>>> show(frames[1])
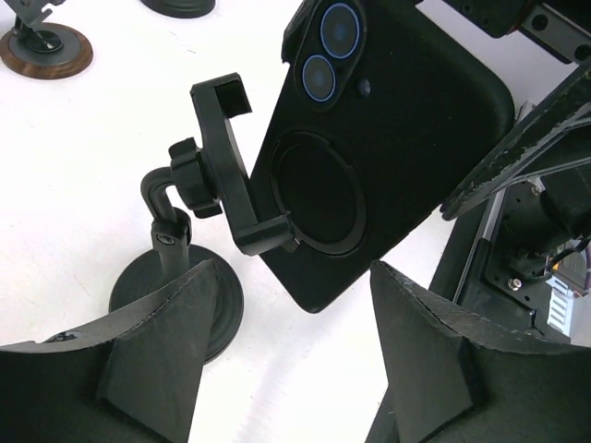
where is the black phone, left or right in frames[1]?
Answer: right
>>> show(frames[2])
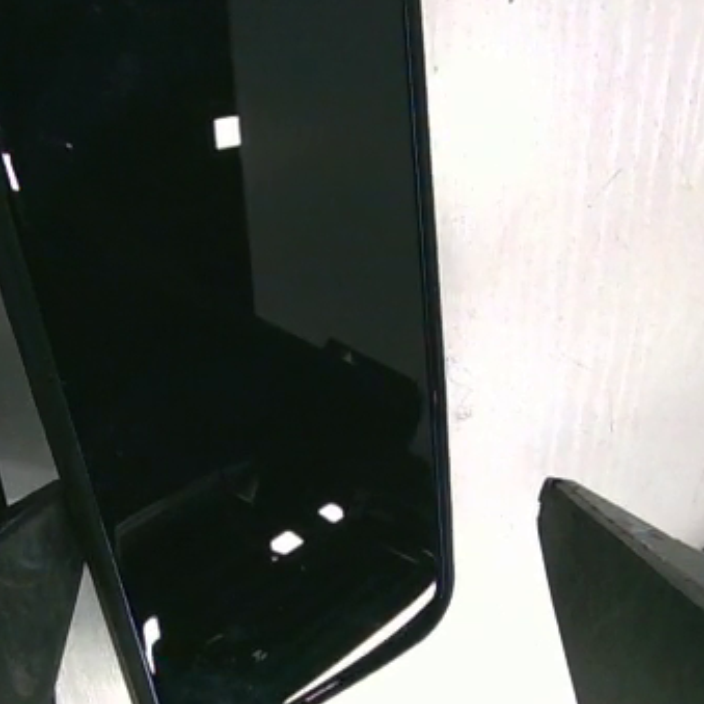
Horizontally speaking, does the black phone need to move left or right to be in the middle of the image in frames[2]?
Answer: right
